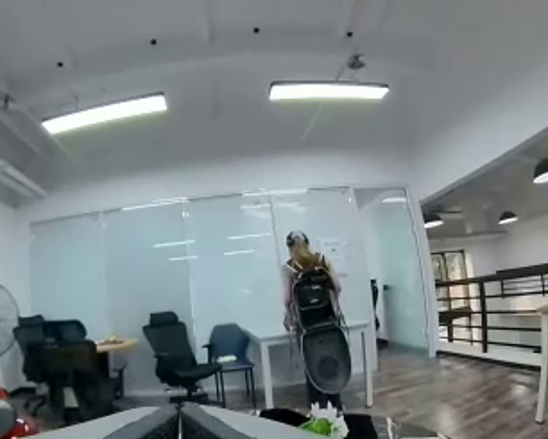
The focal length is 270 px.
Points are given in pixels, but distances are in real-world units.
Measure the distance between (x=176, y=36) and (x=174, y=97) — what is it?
0.79 metres

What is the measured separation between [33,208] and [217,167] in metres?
2.64

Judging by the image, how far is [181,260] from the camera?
3018 millimetres

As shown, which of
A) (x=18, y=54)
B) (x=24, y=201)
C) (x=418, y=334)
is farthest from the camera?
(x=418, y=334)

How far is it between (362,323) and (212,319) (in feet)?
5.25

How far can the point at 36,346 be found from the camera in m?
1.06

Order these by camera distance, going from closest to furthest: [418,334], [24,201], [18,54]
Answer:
[18,54] < [24,201] < [418,334]

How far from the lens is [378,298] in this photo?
446.0 cm

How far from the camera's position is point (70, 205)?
2901 millimetres

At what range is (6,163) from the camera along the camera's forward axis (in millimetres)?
2024

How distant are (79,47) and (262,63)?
1.94 m

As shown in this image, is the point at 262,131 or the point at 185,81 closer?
the point at 185,81

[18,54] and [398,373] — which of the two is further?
[398,373]

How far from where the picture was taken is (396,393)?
2334 millimetres

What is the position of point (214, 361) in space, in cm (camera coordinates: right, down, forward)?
(-55.6, 145.4, 249.6)

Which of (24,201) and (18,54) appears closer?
(18,54)

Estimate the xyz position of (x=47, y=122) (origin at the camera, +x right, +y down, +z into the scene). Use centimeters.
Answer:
(-196.8, -102.0, 190.5)

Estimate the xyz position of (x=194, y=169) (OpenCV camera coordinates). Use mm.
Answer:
(-989, -671, 3416)

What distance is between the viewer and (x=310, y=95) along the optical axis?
2.65m

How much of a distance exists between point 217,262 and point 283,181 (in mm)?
1348

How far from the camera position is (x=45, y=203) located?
2.82 meters

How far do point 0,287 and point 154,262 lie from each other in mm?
1770

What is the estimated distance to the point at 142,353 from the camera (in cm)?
254.6
